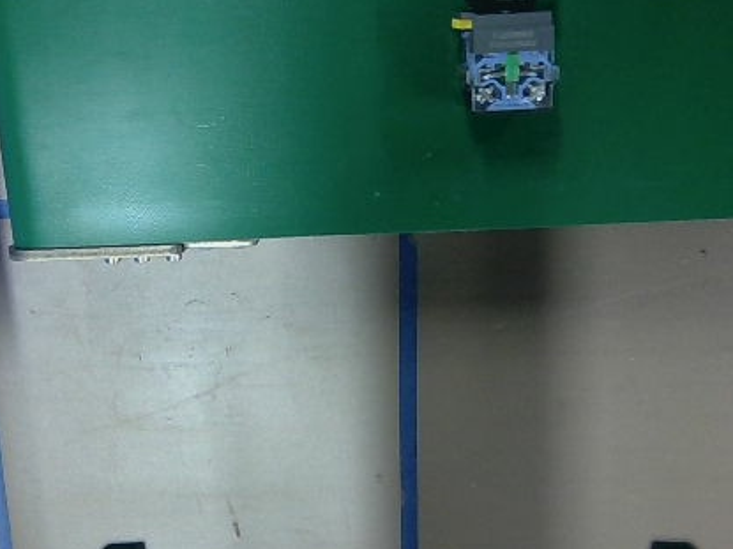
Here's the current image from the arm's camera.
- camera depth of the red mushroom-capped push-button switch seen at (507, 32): 13.3 inches
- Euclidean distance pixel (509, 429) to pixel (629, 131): 7.5 inches
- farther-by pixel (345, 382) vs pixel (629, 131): 3.8 inches
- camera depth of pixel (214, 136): 14.6 inches
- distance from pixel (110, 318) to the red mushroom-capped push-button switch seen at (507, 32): 10.5 inches
